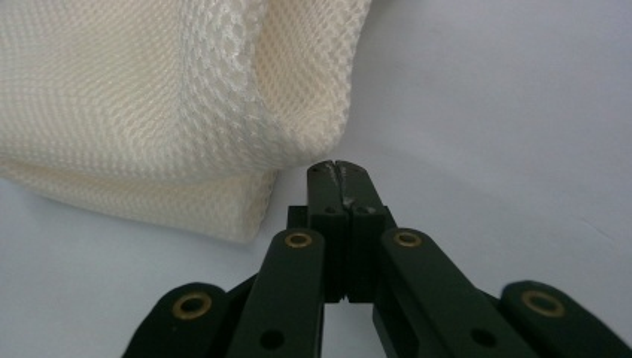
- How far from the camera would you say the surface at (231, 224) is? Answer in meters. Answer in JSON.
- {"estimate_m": 0.120}
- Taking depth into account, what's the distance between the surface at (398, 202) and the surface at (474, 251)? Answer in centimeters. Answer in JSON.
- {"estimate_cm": 3.4}
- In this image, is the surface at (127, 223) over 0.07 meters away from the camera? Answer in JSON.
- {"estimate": true}
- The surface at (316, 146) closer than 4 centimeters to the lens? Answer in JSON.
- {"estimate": false}
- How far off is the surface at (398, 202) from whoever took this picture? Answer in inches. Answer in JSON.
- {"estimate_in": 5.3}
